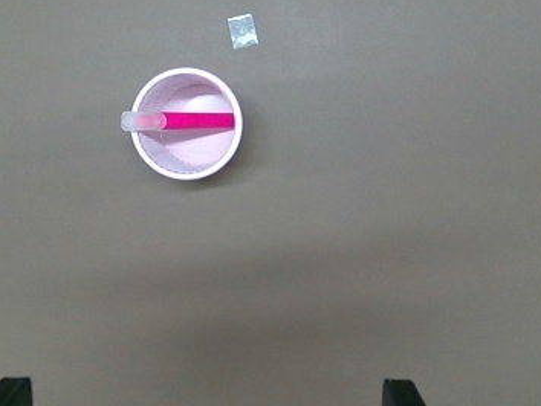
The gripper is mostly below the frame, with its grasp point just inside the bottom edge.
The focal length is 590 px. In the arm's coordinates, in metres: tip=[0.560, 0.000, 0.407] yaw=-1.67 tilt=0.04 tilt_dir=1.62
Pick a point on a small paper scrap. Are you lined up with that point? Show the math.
Small paper scrap: at (243, 32)
Going straight down, the gripper lands at: (254, 192)
Gap right in the picture: about -0.008 m
Gap up in the picture: about 0.153 m
Picture right, in the arm's axes = (cos(yaw), sin(yaw)) = (cos(-1.67), sin(-1.67)) = (-0.099, -0.995)
Picture up, in the arm's axes = (-sin(yaw), cos(yaw)) = (0.995, -0.099)
Move = gap right * picture right + gap up * picture up = -0.008 * (-0.099, -0.995) + 0.153 * (0.995, -0.099) = (0.153, -0.007) m
New position = tip + move = (0.560, 0.000) + (0.153, -0.007) = (0.713, -0.007) m
Length of the move = sqrt(0.153^2 + (-0.007)^2) = 0.153 m
Lined up (within 0.02 m)? 0.153 >= 0.02, so no
